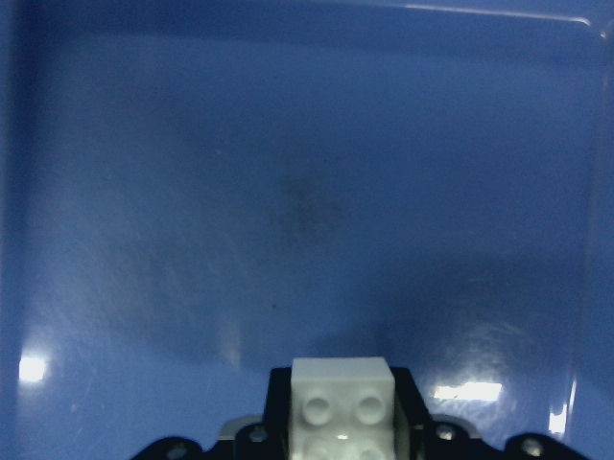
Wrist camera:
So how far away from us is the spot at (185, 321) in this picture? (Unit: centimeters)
16.8
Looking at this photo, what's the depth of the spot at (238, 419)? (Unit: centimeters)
12.0
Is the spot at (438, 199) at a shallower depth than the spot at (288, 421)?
No.
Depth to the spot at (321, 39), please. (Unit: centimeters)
16.3
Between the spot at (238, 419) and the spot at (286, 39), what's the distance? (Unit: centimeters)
12.9
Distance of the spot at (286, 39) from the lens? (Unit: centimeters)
16.3
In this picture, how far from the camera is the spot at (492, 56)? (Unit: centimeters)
16.2
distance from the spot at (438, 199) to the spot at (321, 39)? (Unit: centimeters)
7.3
